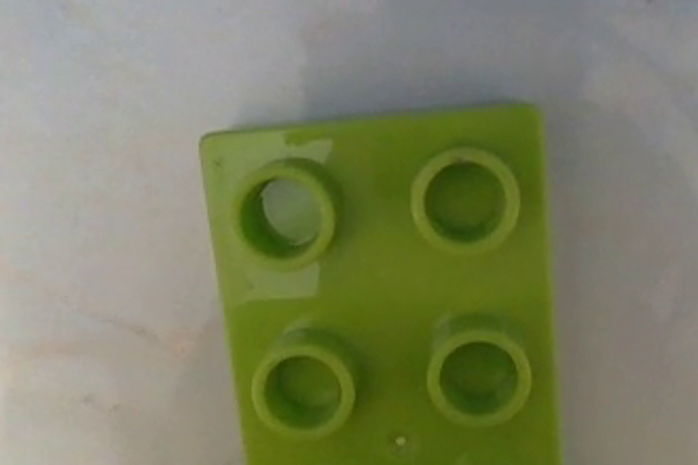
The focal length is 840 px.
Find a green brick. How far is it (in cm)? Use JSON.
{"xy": [383, 248], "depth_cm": 7.8}
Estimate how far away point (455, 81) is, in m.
0.082
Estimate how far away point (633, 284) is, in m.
0.086
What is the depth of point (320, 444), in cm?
8.3
